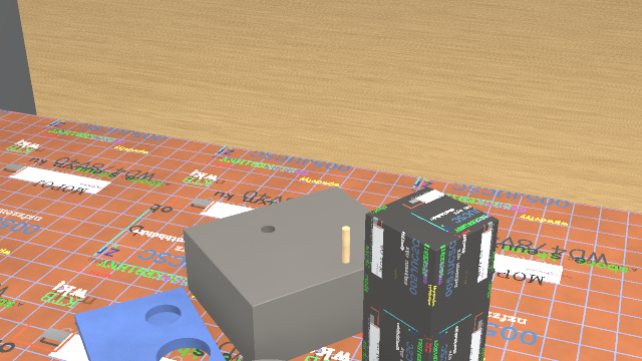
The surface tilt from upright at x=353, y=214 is 90°.
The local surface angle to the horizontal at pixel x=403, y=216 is 0°.
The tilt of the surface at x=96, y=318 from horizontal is 0°.
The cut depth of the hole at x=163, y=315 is 0.007 m.
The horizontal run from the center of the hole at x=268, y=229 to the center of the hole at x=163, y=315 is 0.097 m.
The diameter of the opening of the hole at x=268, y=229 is 0.012 m.
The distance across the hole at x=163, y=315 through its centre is 0.029 m.
